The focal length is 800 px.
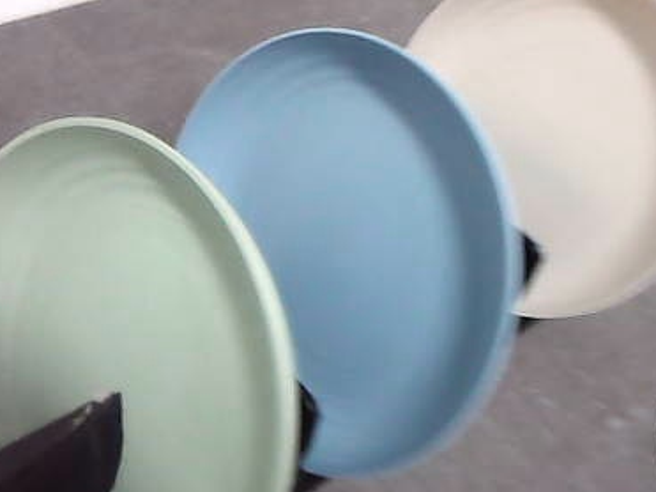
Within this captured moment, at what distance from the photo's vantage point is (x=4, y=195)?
0.352m

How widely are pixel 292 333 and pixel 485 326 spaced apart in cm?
11.7

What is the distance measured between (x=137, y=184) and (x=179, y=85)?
29.1cm

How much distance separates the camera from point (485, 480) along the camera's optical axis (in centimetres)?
41.6

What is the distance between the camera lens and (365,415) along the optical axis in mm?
375

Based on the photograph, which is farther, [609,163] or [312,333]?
[609,163]

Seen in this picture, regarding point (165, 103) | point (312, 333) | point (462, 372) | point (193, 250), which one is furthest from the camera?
point (165, 103)

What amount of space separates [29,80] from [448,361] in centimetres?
38.6

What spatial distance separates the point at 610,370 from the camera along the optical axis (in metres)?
0.471

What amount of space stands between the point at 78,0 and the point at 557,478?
0.502 meters

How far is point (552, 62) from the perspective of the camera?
1.533ft

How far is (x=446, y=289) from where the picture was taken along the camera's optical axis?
345 mm

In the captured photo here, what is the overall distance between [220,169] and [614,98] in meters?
0.225

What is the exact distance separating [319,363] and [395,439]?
0.190ft

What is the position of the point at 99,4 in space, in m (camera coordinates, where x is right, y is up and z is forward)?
(-0.177, 0.189, 0.651)

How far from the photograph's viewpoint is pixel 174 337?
31.8cm

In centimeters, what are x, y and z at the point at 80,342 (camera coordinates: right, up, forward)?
(-10.3, -4.0, 34.7)

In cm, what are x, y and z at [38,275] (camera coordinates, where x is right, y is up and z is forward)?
(-12.4, -1.3, 35.8)

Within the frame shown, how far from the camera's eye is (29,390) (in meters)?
0.357

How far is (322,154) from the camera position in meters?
0.392

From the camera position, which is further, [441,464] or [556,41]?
[556,41]

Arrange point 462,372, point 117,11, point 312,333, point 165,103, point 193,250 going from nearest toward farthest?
point 193,250, point 462,372, point 312,333, point 165,103, point 117,11
